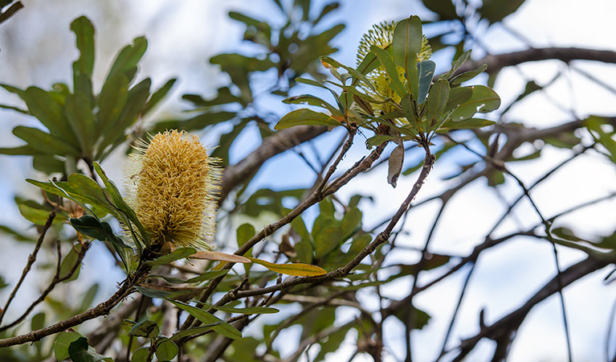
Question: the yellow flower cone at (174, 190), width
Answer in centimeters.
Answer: 8.9 cm

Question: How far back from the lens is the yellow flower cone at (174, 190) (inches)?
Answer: 27.4 in

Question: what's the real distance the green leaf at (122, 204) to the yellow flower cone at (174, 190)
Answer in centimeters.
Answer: 7.5 cm

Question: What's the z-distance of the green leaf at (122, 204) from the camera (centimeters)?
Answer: 62.9 cm

